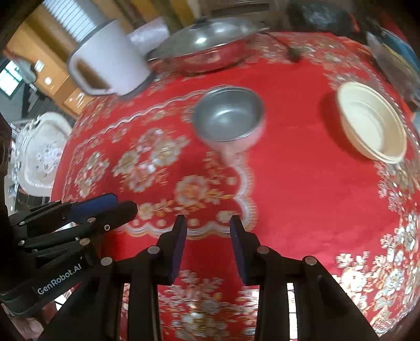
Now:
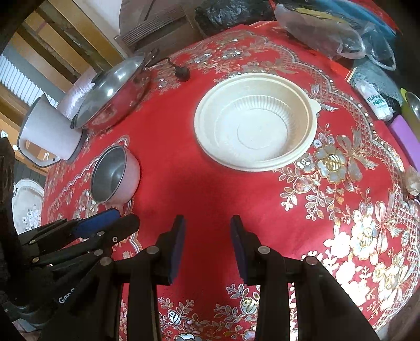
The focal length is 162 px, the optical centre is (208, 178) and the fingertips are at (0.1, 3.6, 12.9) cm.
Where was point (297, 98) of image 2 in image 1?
[394, 121]
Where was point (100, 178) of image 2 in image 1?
[210, 113]
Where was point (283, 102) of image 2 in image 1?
[381, 119]
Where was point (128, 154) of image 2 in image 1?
[259, 102]
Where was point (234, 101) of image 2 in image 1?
[352, 101]
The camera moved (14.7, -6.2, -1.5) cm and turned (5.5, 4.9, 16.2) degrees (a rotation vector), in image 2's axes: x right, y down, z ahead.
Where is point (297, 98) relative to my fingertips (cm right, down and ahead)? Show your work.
Match in image 1: (394, 121)
Lens distortion: too large to triangulate
Depth ~ 16.0 cm
Right of the camera ~ 11.0 cm
Down from the camera ~ -9.8 cm
Offset = (right, down, depth) - fingertips = (11.0, -9.8, 16.0) - (0.1, 3.6, 12.9) = (10.9, -13.4, 3.1) cm
Between the fingers? no
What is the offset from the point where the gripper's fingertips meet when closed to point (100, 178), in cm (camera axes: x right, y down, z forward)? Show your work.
Match in image 1: (210, 113)
Lens distortion: too large to triangulate
Depth ~ 25.1 cm
Right of the camera ~ -19.8 cm
Down from the camera ~ 0.0 cm
Offset = (right, down, depth) - fingertips = (-19.8, 0.0, 25.1) - (0.1, 3.6, 12.9) = (-19.9, -3.6, 12.2) cm
Between the fingers? no
